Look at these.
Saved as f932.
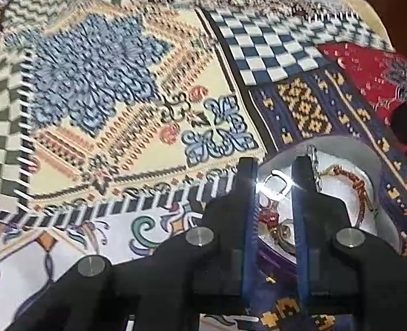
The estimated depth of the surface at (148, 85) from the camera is eleven inches.
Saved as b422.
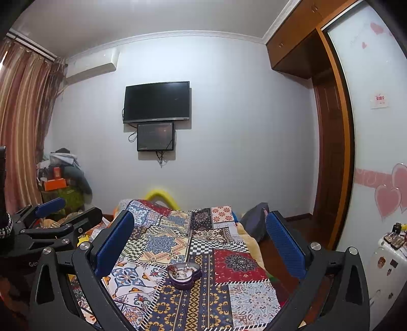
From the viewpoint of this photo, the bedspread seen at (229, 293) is twelve inches away.
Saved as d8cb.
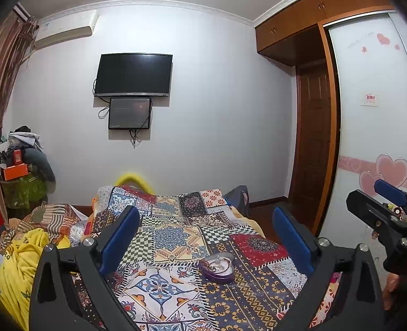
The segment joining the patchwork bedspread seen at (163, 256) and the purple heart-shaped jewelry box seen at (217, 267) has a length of seven inches.
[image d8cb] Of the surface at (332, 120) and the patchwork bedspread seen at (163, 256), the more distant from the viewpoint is the surface at (332, 120).
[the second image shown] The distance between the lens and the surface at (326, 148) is fifty-nine inches.
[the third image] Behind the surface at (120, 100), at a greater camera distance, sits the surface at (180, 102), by ten inches.
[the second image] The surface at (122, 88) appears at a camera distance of sixty-one inches.
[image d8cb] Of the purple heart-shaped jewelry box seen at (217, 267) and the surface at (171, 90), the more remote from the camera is the surface at (171, 90).
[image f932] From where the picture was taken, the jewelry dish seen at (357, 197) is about eight inches away.
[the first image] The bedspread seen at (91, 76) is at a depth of eleven inches.
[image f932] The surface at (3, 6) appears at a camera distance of fifteen inches.
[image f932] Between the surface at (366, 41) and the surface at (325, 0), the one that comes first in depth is the surface at (366, 41).
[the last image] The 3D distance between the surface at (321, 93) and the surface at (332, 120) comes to thirty-seven inches.
